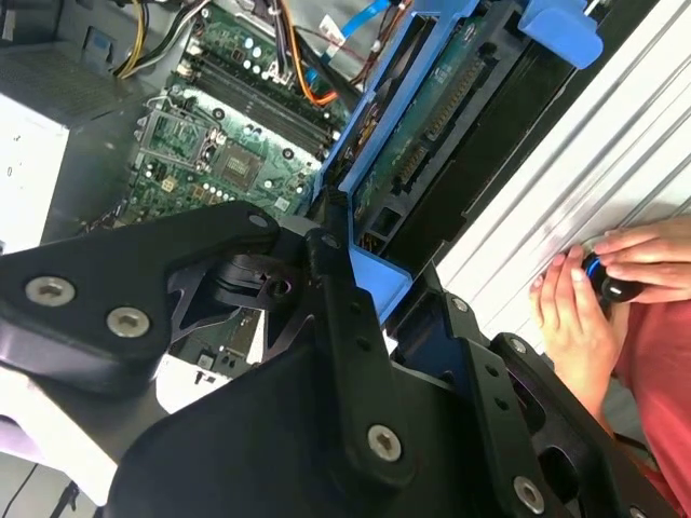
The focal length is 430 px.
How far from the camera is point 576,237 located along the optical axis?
0.48 meters

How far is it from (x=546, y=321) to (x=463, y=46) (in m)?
0.46

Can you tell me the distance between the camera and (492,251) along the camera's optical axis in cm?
49.5

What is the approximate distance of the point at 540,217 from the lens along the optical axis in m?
0.47

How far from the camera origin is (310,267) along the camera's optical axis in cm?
10.5

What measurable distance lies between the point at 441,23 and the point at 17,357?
0.14 metres

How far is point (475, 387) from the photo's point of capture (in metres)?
0.09

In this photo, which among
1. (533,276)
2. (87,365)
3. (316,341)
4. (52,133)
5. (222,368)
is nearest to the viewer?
(87,365)

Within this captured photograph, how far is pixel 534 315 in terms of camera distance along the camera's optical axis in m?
0.51

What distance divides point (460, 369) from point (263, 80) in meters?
0.36

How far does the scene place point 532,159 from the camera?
0.44m

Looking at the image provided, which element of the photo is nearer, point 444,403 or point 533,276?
point 444,403

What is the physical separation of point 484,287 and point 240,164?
1.041ft

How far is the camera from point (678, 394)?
23.94 inches

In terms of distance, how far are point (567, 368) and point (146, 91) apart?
54.6 centimetres

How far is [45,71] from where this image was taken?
1.049ft

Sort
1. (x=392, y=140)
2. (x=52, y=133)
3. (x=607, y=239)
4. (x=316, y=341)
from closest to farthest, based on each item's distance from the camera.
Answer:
(x=316, y=341) < (x=392, y=140) < (x=52, y=133) < (x=607, y=239)

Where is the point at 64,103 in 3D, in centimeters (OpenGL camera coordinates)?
(-19.7, 10.9, -30.0)

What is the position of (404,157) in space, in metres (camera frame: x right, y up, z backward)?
(0.017, 0.028, -0.122)

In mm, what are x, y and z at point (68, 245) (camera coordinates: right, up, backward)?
(-47, 2, -73)

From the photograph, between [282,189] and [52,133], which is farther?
[282,189]

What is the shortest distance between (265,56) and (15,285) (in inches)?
14.41

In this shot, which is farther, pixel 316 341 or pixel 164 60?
pixel 164 60
